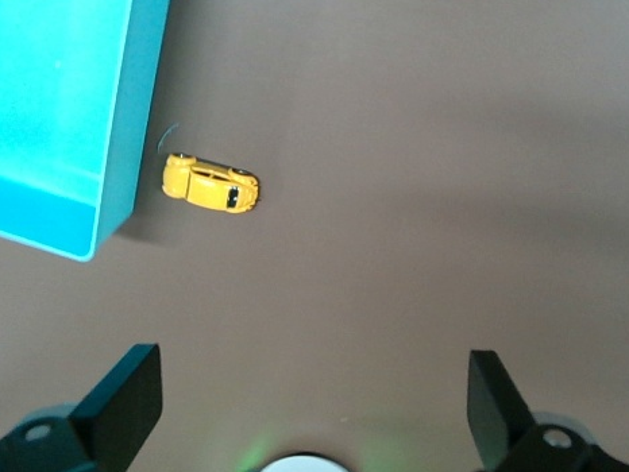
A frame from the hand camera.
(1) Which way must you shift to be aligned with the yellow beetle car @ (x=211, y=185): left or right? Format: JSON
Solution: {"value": "left"}
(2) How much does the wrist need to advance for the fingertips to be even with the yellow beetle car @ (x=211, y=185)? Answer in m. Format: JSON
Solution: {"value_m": 0.404}
